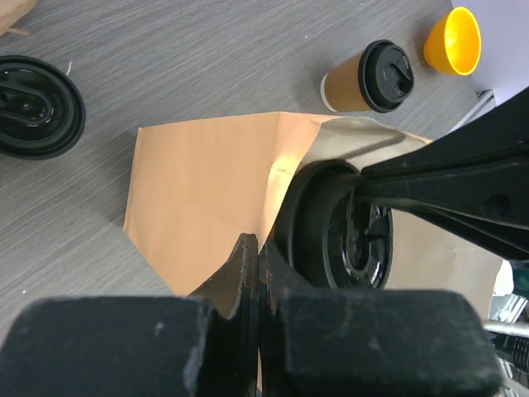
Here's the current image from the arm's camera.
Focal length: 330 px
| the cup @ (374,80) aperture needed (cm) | 8 |
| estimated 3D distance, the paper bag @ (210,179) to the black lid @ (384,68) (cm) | 32 |
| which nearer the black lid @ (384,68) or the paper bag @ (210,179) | paper bag |
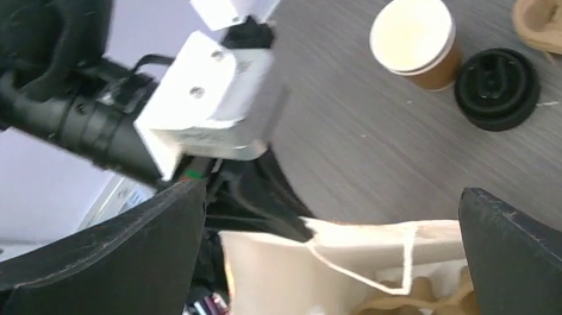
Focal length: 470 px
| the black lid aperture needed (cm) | 9 |
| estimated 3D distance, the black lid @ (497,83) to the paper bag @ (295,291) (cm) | 31 |
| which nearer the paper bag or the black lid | paper bag |
